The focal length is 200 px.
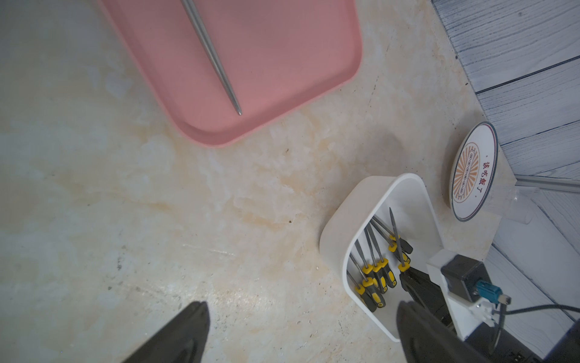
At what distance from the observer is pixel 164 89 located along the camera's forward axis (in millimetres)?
161

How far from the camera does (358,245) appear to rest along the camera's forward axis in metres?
0.306

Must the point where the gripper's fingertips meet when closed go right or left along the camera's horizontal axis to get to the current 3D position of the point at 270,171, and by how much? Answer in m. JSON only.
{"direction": "left", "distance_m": 0.027}

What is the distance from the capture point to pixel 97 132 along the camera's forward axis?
14.8 centimetres

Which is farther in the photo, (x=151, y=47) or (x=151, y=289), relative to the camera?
(x=151, y=289)

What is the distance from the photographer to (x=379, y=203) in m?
0.220

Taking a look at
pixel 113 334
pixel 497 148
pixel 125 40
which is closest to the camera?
pixel 125 40

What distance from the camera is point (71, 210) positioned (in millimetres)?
149

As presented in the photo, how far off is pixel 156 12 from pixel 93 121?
8.8 centimetres

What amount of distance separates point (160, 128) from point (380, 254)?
0.334 meters

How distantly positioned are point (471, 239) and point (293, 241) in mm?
560

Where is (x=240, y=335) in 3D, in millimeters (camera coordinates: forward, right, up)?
(243, -65, -164)

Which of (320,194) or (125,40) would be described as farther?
(320,194)

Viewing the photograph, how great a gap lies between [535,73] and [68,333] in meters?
0.713

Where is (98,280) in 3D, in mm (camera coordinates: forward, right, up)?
(165, -161, -70)

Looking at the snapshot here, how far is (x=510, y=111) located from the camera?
43.7 cm

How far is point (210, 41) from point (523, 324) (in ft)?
3.158

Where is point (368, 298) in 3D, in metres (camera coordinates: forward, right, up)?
(0.319, 0.116, -0.160)

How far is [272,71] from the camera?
0.654 feet

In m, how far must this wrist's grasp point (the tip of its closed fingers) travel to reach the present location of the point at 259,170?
0.143

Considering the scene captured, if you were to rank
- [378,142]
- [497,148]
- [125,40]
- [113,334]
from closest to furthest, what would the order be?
1. [125,40]
2. [113,334]
3. [378,142]
4. [497,148]

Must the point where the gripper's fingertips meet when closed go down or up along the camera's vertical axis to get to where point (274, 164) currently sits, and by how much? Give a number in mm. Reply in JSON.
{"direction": "up", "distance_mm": 76}

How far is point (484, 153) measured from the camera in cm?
45.7

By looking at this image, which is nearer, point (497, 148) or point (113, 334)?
point (113, 334)

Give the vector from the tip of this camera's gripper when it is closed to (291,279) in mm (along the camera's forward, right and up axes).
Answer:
(169, -5, -59)

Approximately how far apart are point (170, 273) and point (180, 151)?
0.108 m

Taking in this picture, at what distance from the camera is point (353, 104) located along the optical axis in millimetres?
261
